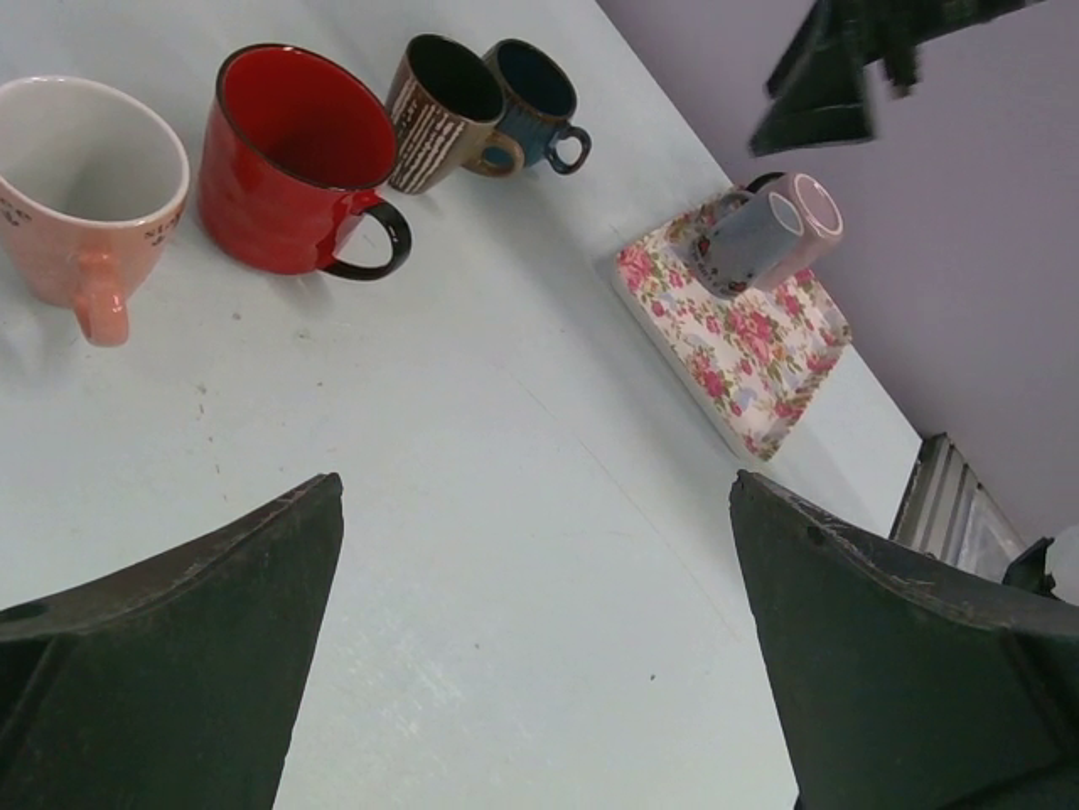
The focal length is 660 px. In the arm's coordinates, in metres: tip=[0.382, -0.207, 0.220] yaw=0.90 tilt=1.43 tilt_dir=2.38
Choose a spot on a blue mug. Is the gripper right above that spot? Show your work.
Blue mug: pixel (542, 97)
Going straight down, the gripper lands at: (298, 640)
Offset right in the image ≈ 0.097 m
Offset up in the image ≈ 0.404 m
Image right, in the arm's axes = (cos(yaw), sin(yaw)) = (cos(0.90), sin(0.90)) = (0.622, 0.783)
Image up, in the arm's axes = (-sin(yaw), cos(yaw)) = (-0.783, 0.622)
Move = offset right × image right + offset up × image up = 0.097 × (0.622, 0.783) + 0.404 × (-0.783, 0.622) = (-0.256, 0.327) m
New position = tip + move = (0.382, -0.207) + (-0.256, 0.327) = (0.126, 0.120) m
Length of the move = √((-0.256)² + 0.327²) = 0.415 m
Lined up (within 0.02 m)? 0.415 ≥ 0.02, so no
